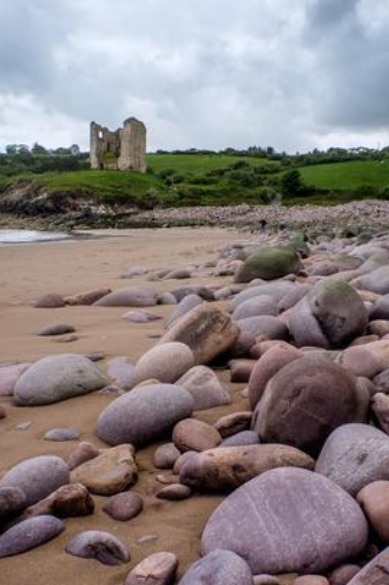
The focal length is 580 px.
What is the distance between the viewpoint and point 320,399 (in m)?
2.49

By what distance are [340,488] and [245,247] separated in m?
12.1

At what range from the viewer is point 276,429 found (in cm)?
248

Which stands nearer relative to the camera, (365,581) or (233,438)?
(365,581)

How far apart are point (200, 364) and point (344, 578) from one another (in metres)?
2.30

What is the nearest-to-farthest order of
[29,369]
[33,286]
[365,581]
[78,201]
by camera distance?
[365,581]
[29,369]
[33,286]
[78,201]

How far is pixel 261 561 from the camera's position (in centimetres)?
180

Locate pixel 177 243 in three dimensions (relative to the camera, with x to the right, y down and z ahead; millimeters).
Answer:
(-542, -1569, 18823)

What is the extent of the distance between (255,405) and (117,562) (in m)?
1.28

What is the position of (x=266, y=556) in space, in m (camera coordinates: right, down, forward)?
(0.24, 0.86, 1.80)

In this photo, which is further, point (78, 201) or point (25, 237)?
point (78, 201)

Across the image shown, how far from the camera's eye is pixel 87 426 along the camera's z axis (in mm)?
3098

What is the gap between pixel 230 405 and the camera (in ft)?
10.6

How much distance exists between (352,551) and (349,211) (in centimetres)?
2861

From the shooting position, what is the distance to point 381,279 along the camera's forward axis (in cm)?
567

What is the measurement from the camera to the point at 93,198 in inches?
1829

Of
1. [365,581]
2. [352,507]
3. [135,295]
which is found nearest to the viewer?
[365,581]

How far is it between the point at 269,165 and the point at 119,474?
75734 mm

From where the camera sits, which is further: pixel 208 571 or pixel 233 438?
pixel 233 438

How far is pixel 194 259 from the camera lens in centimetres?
1324

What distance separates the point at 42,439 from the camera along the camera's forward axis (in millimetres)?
2976

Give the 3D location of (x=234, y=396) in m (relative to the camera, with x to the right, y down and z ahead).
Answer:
(0.24, 0.62, 3.38)

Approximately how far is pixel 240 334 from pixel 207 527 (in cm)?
233
